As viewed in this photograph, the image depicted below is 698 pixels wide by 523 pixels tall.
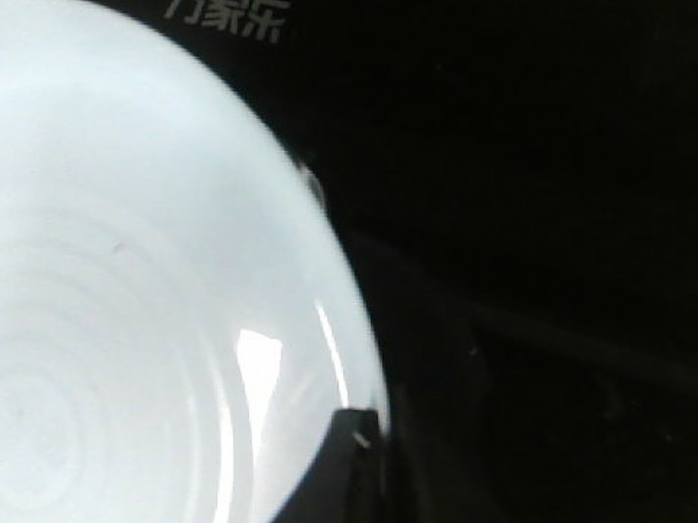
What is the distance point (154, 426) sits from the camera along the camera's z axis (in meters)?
0.147

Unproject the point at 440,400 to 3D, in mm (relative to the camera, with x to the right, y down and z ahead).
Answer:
(26, 40, 204)

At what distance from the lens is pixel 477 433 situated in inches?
7.85

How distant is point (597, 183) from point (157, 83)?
0.410ft

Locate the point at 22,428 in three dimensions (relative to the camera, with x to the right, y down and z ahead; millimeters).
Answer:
(-68, 35, 153)

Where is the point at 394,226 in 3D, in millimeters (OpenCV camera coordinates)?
(14, -11, 217)

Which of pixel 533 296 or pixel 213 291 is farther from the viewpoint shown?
pixel 533 296

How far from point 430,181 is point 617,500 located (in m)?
0.103

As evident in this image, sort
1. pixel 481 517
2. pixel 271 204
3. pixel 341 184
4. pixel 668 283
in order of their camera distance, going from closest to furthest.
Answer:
pixel 481 517 < pixel 271 204 < pixel 668 283 < pixel 341 184

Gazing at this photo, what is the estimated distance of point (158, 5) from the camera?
25.7 cm

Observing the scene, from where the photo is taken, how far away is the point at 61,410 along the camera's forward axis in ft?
0.496

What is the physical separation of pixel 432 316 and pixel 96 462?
0.329 ft

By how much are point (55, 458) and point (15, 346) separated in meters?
0.025

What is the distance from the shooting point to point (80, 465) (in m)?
0.149

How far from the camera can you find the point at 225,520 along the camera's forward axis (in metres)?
0.143

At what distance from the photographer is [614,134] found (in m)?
0.204

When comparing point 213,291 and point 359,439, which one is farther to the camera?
point 213,291

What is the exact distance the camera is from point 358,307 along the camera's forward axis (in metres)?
0.130

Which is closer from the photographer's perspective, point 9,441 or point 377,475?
point 377,475

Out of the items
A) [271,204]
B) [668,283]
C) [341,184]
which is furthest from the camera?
[341,184]

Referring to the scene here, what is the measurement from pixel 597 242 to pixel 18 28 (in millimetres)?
152

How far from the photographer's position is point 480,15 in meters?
0.223

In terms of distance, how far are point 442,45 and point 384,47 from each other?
0.061 feet
